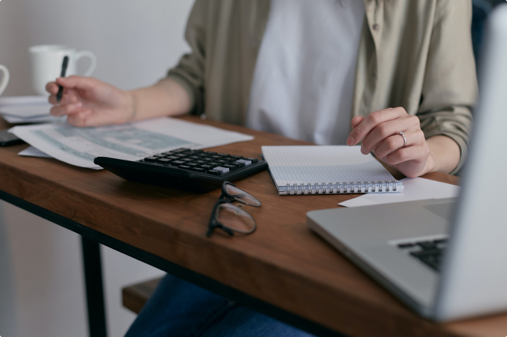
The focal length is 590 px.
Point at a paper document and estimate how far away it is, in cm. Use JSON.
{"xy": [123, 140], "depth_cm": 84.6}
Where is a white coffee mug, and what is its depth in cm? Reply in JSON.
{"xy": [53, 63], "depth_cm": 101.0}
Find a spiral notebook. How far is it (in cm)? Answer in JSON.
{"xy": [327, 170], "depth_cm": 71.2}
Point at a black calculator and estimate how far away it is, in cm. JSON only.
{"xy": [185, 168], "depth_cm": 65.2}
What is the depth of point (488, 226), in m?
0.417
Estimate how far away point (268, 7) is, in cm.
106.1
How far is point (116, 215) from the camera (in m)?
0.605
